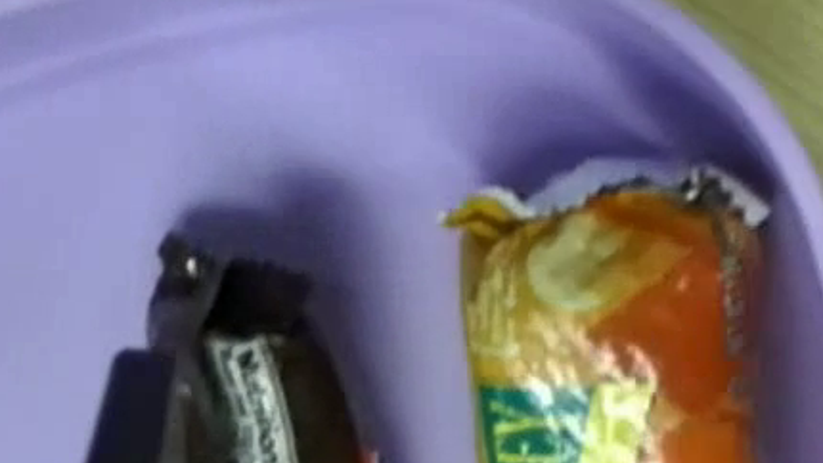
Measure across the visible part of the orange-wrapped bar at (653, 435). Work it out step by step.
Real size ≈ 3.7 cm
Edges: (480, 436), (752, 435)
Apparent size = √((752 - 480)² + (436 - 435)²) = 272 px
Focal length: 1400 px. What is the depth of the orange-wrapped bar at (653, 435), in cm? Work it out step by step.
Distance from the camera = focal length × real size / apparent size = 1400 × 3.7 / 272 = 19.0 cm
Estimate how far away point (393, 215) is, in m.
0.22
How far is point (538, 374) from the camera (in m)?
0.19
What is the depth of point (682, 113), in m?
0.20
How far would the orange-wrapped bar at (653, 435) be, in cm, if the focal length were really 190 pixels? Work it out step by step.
Distance from the camera = focal length × real size / apparent size = 190 × 3.7 / 272 = 2.6 cm
